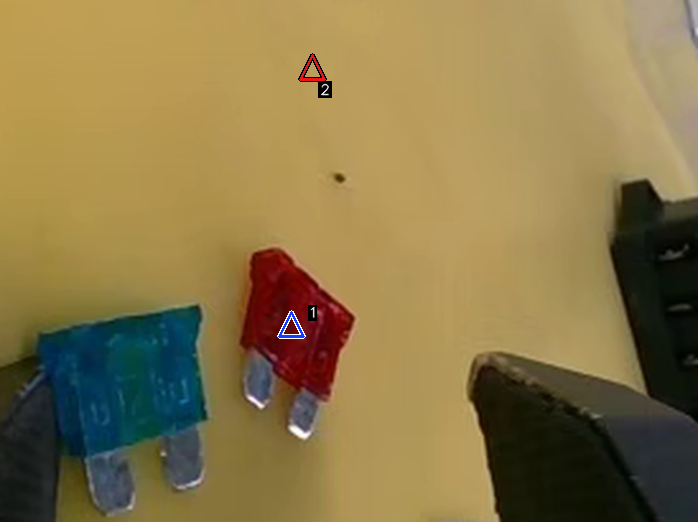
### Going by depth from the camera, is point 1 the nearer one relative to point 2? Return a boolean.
true

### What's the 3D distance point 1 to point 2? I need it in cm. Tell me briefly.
Close to 4.9 cm.

